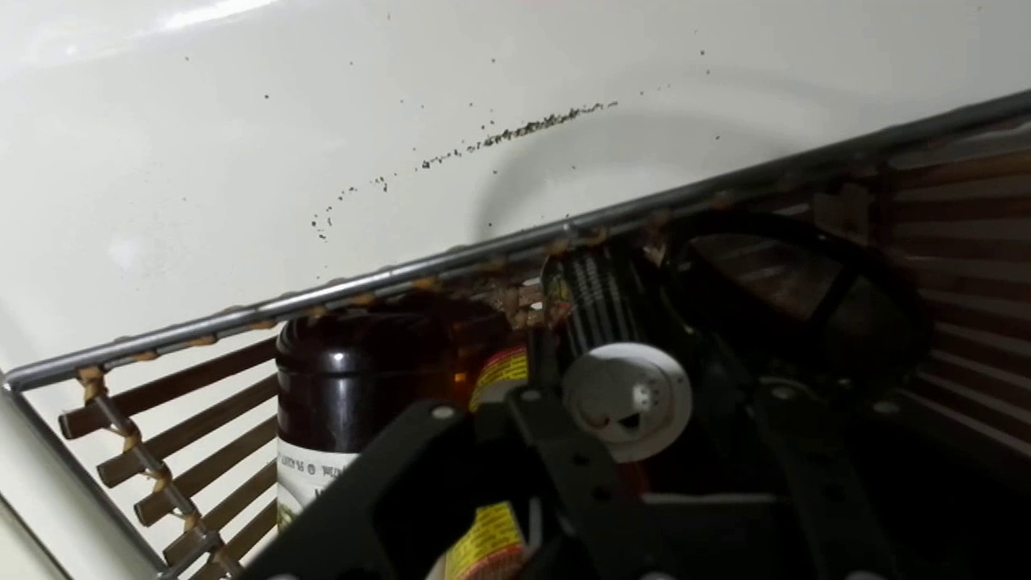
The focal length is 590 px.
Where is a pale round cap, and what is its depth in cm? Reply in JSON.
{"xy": [628, 398], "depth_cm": 16.7}
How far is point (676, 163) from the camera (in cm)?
24.0
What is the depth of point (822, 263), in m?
0.244
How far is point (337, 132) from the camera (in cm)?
23.2
